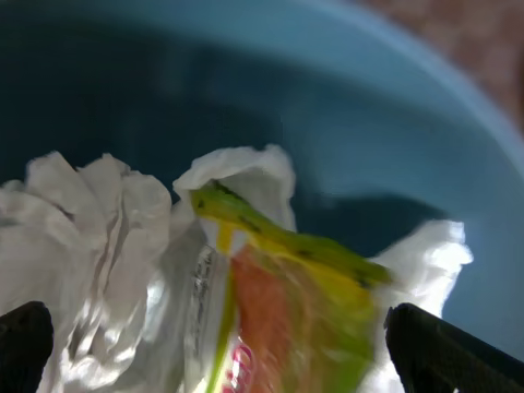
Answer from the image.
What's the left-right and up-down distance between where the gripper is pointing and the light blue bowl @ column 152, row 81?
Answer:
left: 1 inch, up: 2 inches
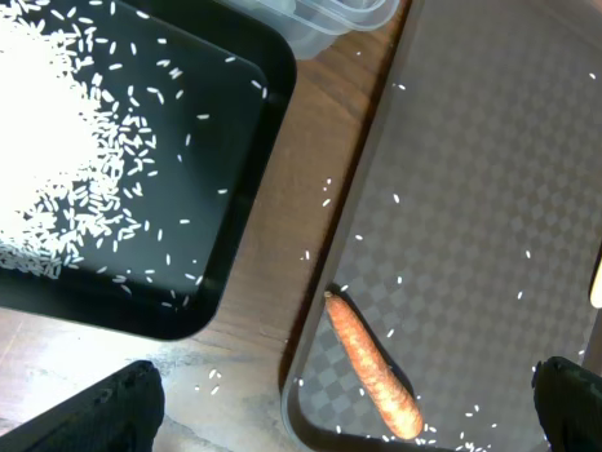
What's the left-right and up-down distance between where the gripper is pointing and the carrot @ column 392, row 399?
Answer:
right: 1 inch, down: 7 inches
